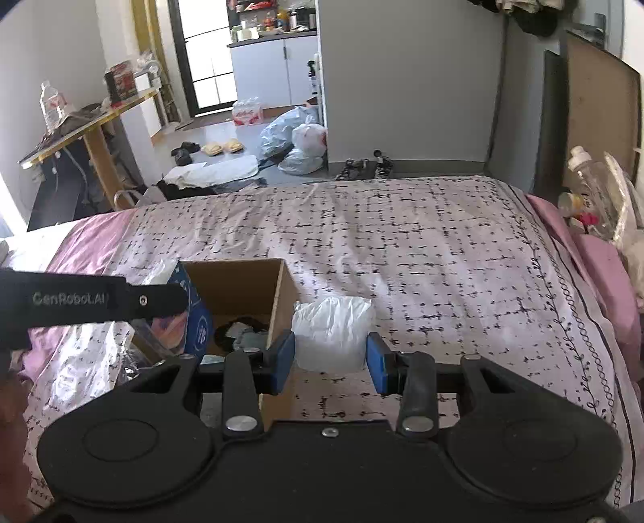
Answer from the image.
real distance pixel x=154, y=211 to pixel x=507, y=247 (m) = 0.738
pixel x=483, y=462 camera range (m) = 0.041
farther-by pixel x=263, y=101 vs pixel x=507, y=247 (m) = 1.936
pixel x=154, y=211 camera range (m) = 0.615
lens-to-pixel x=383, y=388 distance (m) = 0.090
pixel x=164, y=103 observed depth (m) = 2.474
